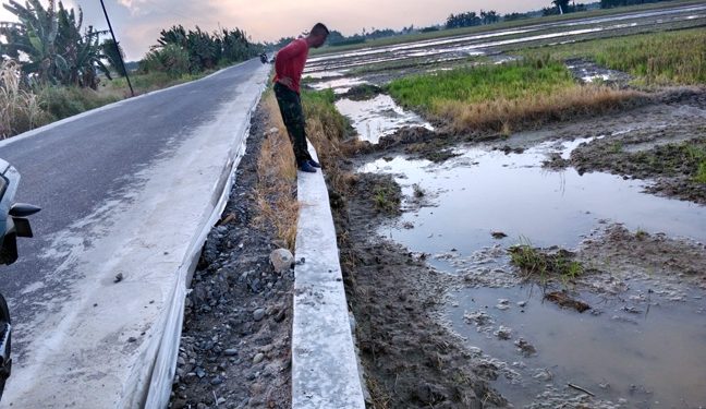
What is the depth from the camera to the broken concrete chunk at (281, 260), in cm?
334.4
